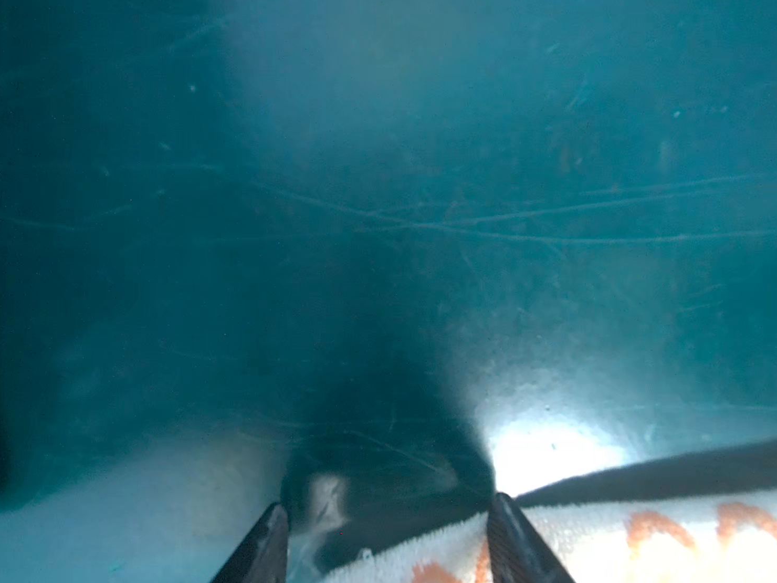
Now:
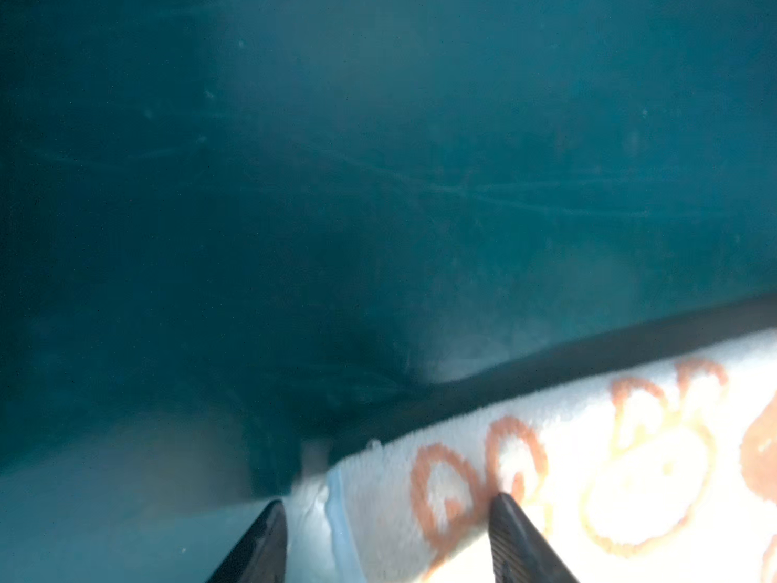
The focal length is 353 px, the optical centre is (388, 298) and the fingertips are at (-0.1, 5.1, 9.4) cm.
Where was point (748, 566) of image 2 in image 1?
out of view
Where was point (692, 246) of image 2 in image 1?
[749, 273]
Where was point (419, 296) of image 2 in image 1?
[402, 346]
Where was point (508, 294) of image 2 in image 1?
[508, 340]
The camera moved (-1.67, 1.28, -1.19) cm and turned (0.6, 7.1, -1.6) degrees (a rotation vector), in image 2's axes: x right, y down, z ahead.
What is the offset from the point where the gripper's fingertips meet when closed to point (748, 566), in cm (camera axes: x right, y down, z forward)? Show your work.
Same point in image 1: out of view, so can't triangulate
Depth ≈ 12.0 cm
Right of the camera ≈ 12.4 cm
Down from the camera ≈ 8.5 cm
From the fingertips = (right, down, depth) - fingertips = (12.4, 8.5, 12.0) - (-0.1, 5.1, 9.4) = (12.5, 3.4, 2.6) cm
Would the fingertips close on that exact spot? no
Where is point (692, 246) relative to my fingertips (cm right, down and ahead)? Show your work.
Same point in image 1: (749, 273)
Lens distortion: small
Without the rotation = (749, 273) rotated by (-0.6, -7.1, 1.6) degrees = (669, 288)
Disparity in y = 288 - 246 = 42 px
Pixels from centre = 288 - 298 = -10 px
Depth = (focal length * move down - pixels from centre * move ahead) / disparity = (353 * 1.28 - (-10) * (-1.19)) / 42 = (451.84 - 11.9) / 42 = 439.94 / 42 = 10.5 cm
Right of the camera = (x - centre x) * depth / focal length = (692 - 388) * 10.5 / 353 = 9.0 cm
Down from the camera = (y - centre y) * depth / focal length = (246 - 298) * 10.5 / 353 = -1.5 cm
From the fingertips = (right, down, depth) - fingertips = (9.0, -1.5, 10.5) - (-0.1, 5.1, 9.4) = (9.1, -6.6, 1.1) cm
Would the fingertips close on that exact spot? no
